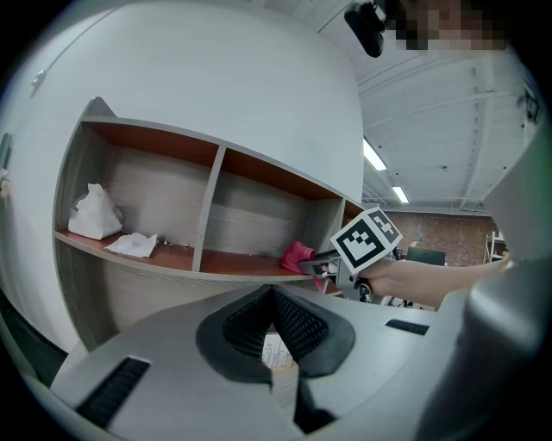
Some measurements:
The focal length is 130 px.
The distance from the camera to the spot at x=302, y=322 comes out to 6.7 cm.
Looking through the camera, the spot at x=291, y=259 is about 29.6 cm away.
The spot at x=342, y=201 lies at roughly 32.2 cm from the camera.
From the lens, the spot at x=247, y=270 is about 24.6 cm away.
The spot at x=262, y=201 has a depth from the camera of 36.2 cm.
